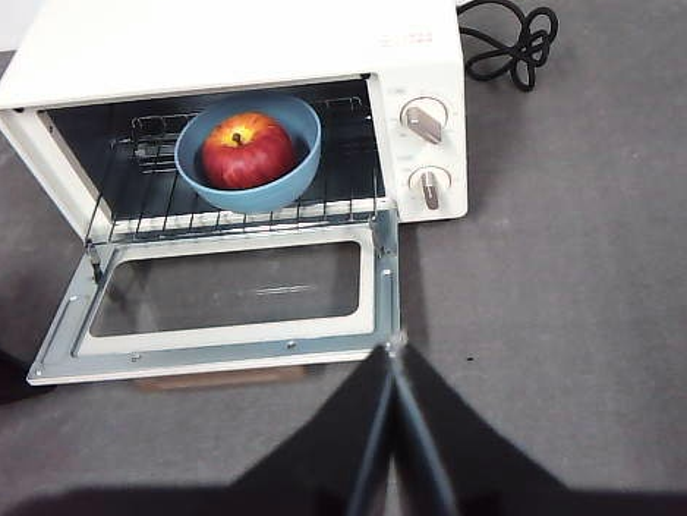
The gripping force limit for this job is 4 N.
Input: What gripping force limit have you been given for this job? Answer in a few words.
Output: 4 N
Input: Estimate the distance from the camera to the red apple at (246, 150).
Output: 0.526m.
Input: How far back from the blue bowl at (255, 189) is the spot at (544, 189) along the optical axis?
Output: 0.135m.
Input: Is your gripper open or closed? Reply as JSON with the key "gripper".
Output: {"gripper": "closed"}
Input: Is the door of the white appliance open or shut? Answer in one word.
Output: Open
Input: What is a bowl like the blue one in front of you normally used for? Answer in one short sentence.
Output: It is used to hold food.
